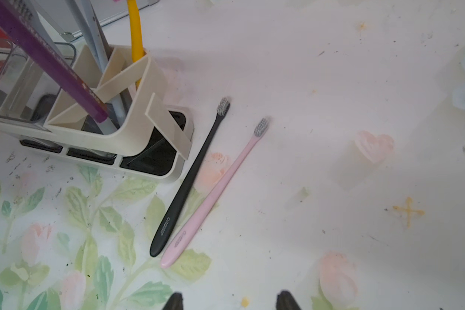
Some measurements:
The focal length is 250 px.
Operator: So if I just push forward from here, do I pass within 4 cm of the black toothbrush at (188, 185)?
(A) Yes (B) No
Robot: B
Operator: How far left or right should I steer the arm to line up with the toothbrush holder at (148, 81)?
(A) right 6.8 cm (B) left 6.8 cm
Robot: B
Operator: Ignoring left-right and up-down, how far ahead of the fingers along the tool axis is the black toothbrush at (188, 185)?
(A) 7.0 cm (B) 11.1 cm (C) 17.7 cm (D) 4.4 cm
Robot: C
Operator: Would a 6 cm advance of the TCP along its approach vector fall short of the toothbrush holder at (148, 81)?
(A) Yes (B) No
Robot: A
Operator: Looking at this wrist-camera photo, should the end effector go up or down to be pointed right at the toothbrush holder at (148, 81)?
(A) down (B) up
Robot: B
